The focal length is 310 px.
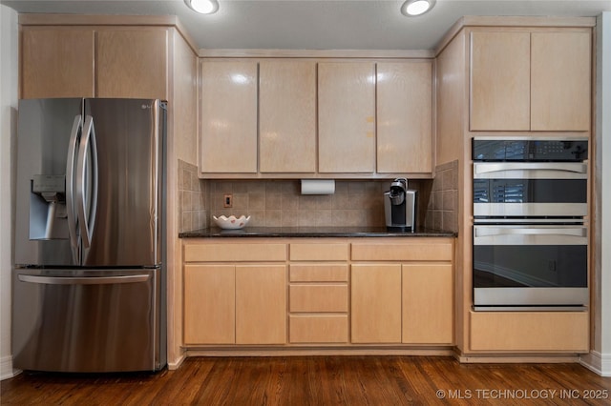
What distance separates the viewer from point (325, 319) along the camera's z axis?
2.24m

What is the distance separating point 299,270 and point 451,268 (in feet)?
3.57

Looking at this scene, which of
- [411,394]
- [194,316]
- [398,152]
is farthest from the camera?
[398,152]

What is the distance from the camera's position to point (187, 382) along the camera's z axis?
196cm

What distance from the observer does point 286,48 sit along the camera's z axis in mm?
2559

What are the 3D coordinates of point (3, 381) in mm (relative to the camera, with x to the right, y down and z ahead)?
(-1906, 1129, 1966)

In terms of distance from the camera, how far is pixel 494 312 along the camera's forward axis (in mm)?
2127

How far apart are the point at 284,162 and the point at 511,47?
5.96 ft

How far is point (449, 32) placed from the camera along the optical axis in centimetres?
231

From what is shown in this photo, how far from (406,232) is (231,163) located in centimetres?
151

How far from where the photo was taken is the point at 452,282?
2.23m

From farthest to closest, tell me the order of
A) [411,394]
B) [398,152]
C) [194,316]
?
1. [398,152]
2. [194,316]
3. [411,394]

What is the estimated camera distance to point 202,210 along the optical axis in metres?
2.75

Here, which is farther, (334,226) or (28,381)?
(334,226)

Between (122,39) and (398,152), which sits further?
(398,152)

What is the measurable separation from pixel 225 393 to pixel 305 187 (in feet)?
5.32

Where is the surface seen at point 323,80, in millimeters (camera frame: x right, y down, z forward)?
(147, -1018, 2586)

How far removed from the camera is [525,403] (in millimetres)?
1758

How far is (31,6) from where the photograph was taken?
2.04 meters

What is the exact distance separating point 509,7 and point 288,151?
1.80 meters

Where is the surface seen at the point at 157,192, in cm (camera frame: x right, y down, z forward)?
(-96, -6, 202)

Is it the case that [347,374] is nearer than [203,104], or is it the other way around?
[347,374]

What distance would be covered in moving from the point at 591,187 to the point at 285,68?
2391mm
